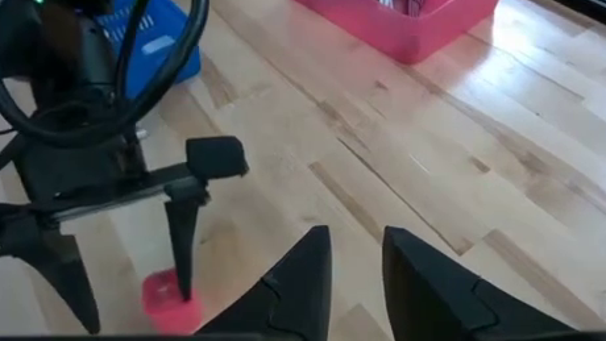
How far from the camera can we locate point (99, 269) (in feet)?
1.22

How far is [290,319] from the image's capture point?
2.44 inches

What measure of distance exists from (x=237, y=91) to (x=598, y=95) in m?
0.39

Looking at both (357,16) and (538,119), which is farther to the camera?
(357,16)

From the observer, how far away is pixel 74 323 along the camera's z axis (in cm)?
34.4

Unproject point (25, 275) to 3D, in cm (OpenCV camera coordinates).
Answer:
(-23.9, 9.1, 37.7)

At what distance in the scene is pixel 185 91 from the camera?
0.50 m

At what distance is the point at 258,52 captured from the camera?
0.53 m

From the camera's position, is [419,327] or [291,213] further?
[291,213]

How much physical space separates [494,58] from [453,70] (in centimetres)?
5.2

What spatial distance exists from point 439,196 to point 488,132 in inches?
3.71

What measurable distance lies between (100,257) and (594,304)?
401 mm

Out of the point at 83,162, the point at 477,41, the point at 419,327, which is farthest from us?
the point at 477,41

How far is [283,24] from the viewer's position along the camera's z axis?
561 millimetres

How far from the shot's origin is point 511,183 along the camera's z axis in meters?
0.38

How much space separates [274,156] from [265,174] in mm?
24

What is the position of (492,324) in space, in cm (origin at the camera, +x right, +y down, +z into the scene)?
(2.7, 2.2, 5.9)

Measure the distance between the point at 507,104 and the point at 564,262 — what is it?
0.18 m

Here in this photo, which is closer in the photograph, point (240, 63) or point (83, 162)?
point (83, 162)

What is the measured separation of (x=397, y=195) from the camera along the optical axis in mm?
384

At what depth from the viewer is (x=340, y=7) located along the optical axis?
1.690ft

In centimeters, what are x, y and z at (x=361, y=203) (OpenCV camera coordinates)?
(5.3, 2.9, 38.3)

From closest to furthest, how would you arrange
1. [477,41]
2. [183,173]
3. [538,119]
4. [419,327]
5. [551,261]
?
[419,327]
[183,173]
[551,261]
[538,119]
[477,41]
